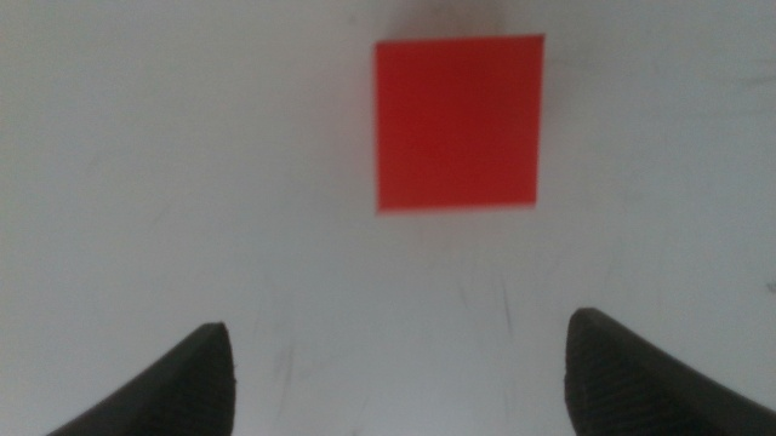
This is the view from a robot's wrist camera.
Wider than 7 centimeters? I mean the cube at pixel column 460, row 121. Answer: no
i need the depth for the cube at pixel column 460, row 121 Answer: 165 millimeters
